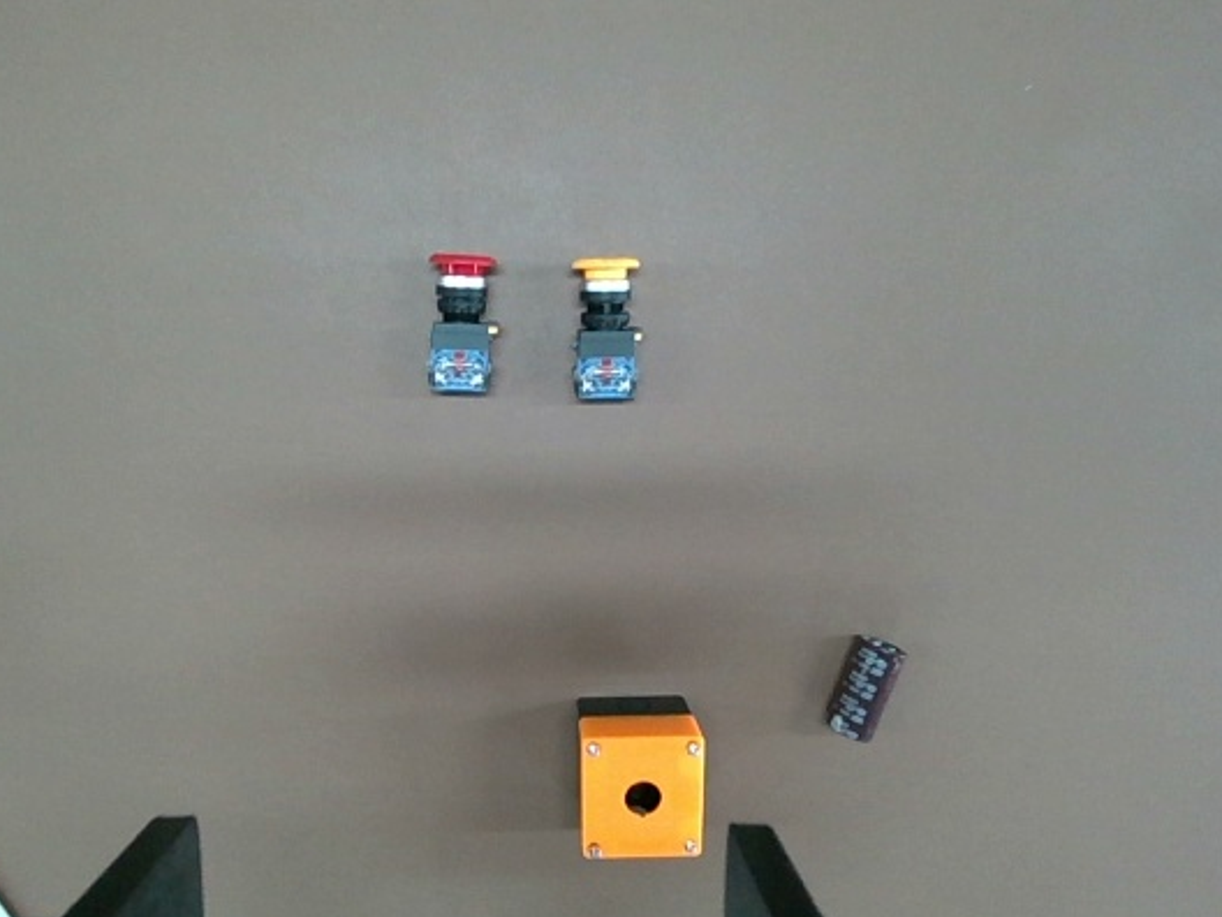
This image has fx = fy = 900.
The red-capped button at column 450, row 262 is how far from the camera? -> 19.8in
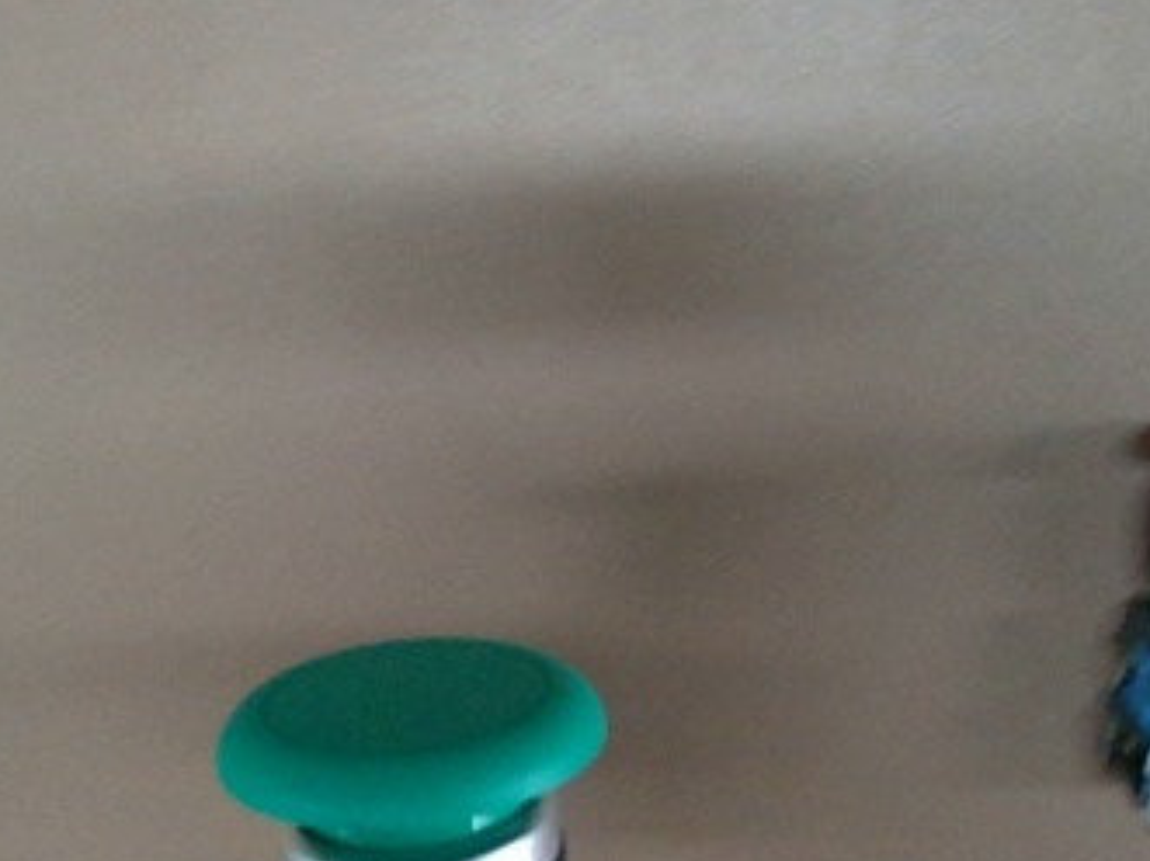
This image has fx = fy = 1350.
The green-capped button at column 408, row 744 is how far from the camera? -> 5.2in
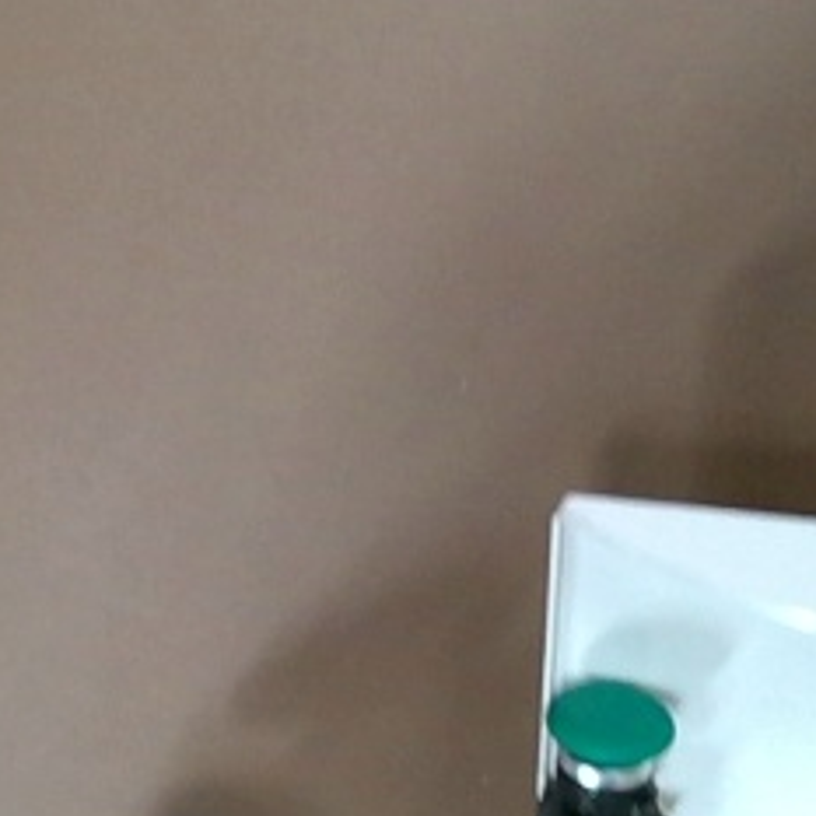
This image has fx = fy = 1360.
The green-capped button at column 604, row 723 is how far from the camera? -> 15.8in
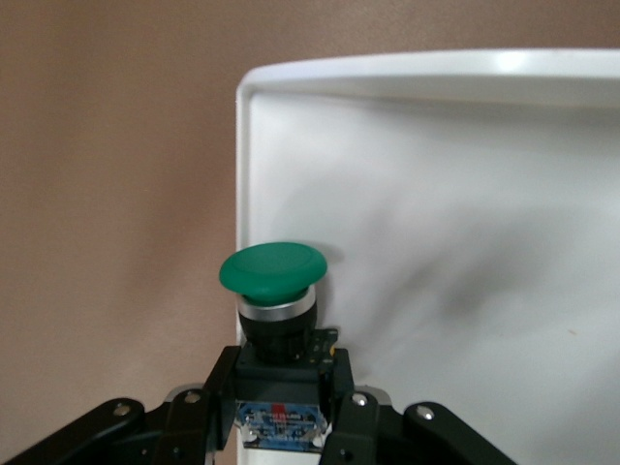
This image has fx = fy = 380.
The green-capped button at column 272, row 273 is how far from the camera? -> 5.2in
